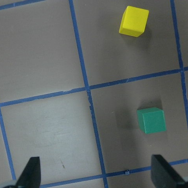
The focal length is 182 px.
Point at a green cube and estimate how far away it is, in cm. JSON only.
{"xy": [151, 120], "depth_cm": 42.2}
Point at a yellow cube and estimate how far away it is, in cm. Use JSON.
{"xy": [133, 22], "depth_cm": 39.9}
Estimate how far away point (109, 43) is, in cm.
45.5
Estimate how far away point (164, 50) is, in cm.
45.4
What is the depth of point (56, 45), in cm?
45.8
